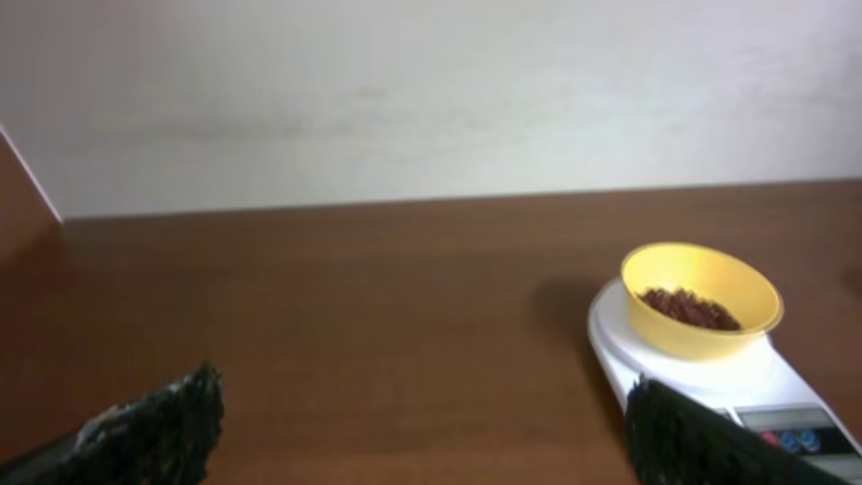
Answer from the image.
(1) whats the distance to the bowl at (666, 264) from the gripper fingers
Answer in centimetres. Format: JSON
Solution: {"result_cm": 40}
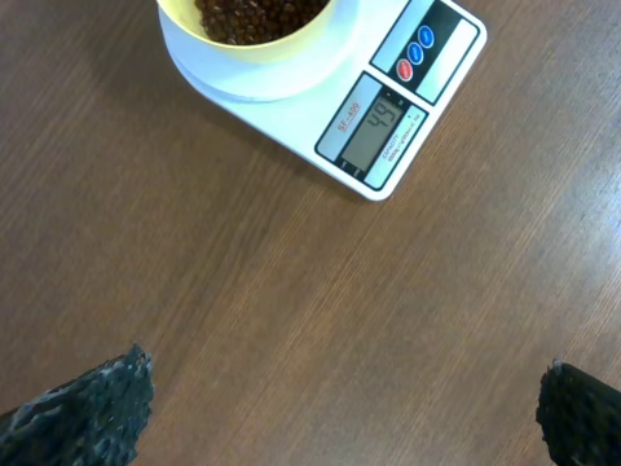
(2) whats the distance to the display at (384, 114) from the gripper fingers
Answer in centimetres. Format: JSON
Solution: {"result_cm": 23}
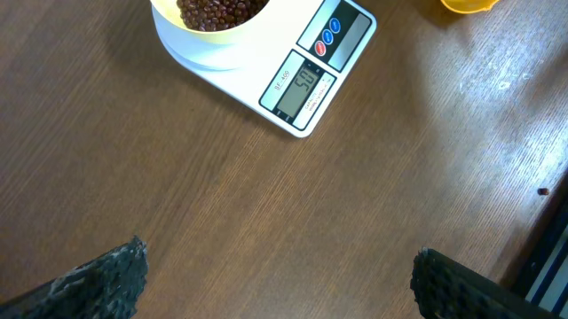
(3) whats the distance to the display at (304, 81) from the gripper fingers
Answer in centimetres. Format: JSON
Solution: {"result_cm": 23}
